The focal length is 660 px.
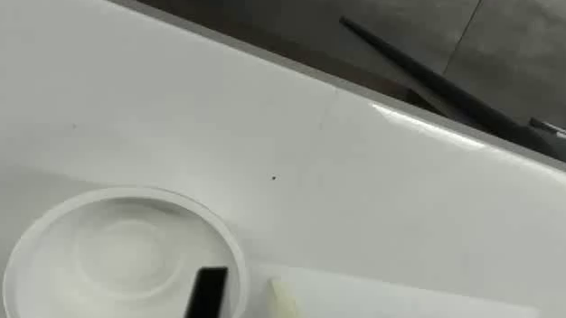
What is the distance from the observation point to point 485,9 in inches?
54.14

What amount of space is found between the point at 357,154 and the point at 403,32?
3.089 feet

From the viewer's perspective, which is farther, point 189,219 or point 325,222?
point 325,222

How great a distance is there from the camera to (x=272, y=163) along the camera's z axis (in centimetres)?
46.9

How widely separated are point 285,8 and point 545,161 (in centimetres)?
86.4

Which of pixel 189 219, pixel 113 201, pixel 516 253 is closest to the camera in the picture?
pixel 113 201

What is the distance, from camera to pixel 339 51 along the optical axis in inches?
53.41

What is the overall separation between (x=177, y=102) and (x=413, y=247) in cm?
22.0

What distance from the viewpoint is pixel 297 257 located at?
0.506 meters

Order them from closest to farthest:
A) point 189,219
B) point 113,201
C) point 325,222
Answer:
point 113,201, point 189,219, point 325,222

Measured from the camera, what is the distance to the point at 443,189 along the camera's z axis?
19.89 inches

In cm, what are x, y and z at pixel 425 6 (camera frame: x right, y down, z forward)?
(28.6, -30.4, 135.5)

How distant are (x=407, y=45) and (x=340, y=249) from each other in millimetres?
943

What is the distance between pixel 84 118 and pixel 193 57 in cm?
8.0

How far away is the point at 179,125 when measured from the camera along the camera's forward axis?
0.444 m

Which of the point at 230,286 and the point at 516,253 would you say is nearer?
the point at 230,286

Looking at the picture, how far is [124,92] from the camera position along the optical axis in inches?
16.87

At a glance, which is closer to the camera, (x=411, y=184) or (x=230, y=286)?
(x=230, y=286)

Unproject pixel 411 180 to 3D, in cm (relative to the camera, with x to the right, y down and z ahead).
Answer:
(9.7, 1.6, 49.7)

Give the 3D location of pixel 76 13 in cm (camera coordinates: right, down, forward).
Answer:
(-12.3, -8.7, 40.4)

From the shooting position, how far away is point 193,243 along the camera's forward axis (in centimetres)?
47.6

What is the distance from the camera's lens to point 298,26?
1326 millimetres

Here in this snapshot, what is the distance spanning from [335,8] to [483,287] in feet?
2.865
